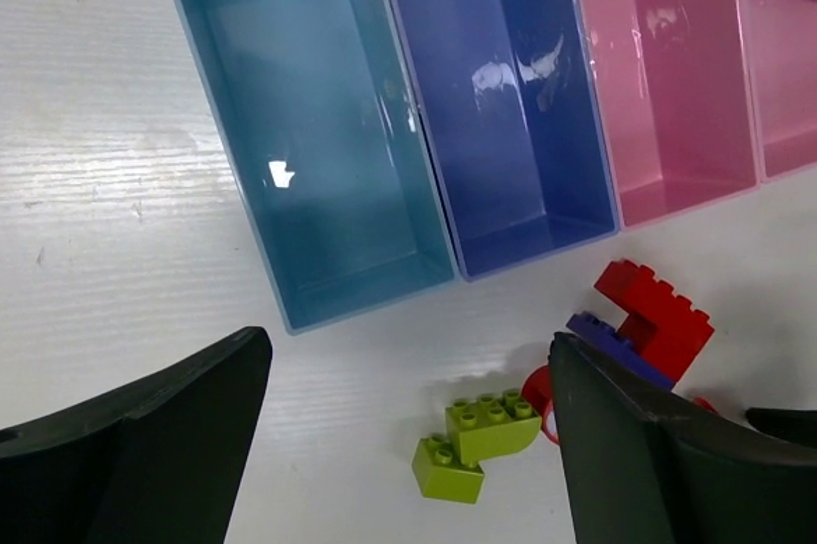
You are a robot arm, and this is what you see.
is the light blue tray seen at 313,152 more right than the gripper fingers
(Y/N) -> N.
How far does the red lego seen at 655,314 sit to either side of the jaws in cm? Digits only. Use signs: + is right. -> 13.3
Tell me how much farther the gripper must advance to line up with the light blue tray seen at 313,152. In cm, please. Digits only. -> 13.9
